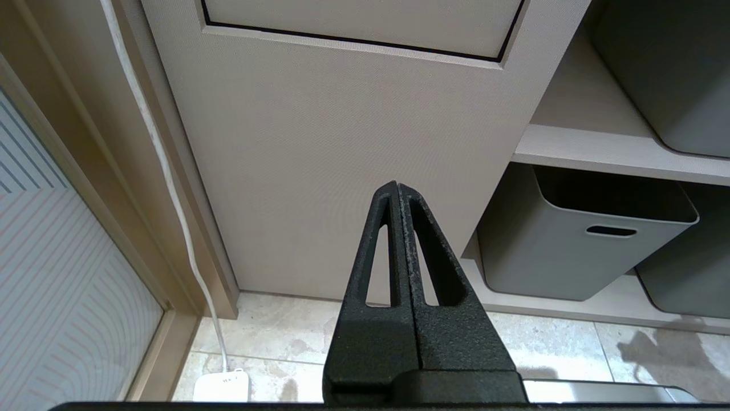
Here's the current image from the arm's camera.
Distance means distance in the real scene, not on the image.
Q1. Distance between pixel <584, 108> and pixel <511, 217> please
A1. approximately 0.237 metres

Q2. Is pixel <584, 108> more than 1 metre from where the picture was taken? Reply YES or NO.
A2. NO

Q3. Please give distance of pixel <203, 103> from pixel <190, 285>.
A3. approximately 0.411 metres

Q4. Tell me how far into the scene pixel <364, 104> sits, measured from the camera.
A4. approximately 0.434 metres

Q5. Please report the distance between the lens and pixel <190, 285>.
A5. approximately 0.708 metres

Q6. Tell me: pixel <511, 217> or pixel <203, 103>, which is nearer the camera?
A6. pixel <203, 103>

